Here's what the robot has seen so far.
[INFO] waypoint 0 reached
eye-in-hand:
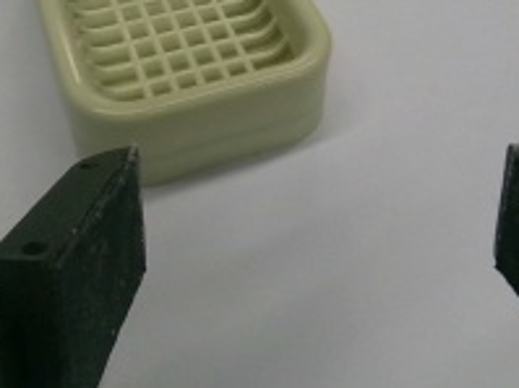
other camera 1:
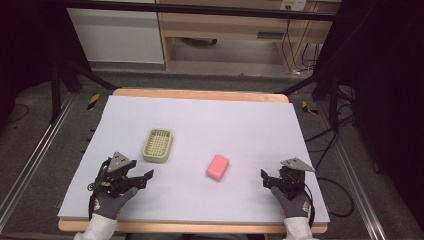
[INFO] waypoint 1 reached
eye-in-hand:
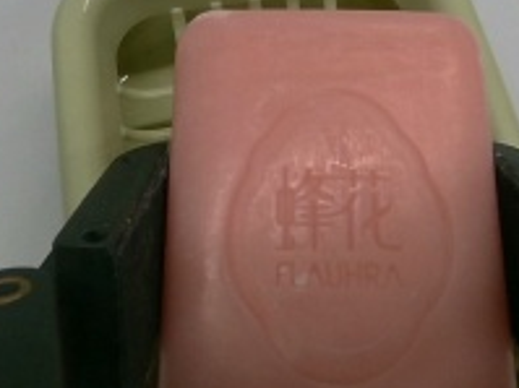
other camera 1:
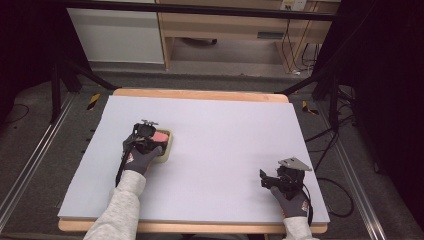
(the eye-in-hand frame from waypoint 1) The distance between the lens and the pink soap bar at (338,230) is 7.9 cm.
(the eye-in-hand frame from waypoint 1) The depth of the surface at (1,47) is 14.4 cm.
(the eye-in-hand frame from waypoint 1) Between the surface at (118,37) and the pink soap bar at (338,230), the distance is 6.8 cm.
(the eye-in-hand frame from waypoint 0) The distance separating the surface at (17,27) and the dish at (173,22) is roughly 6.6 cm.
